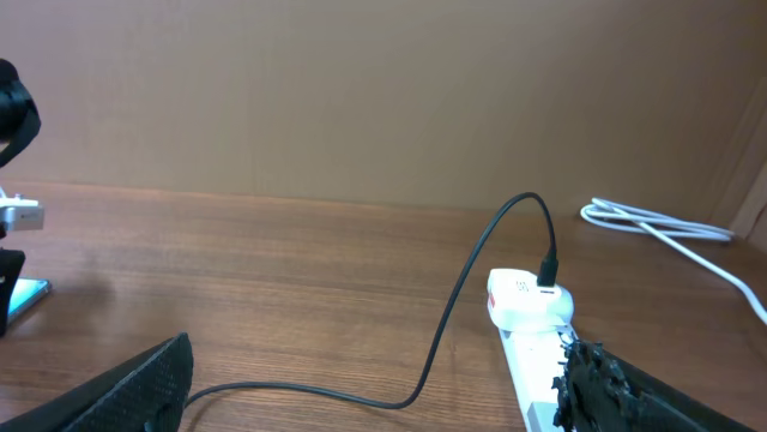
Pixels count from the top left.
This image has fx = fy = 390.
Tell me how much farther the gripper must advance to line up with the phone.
9.4 in.
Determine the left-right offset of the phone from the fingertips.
Left: 13.6 in.
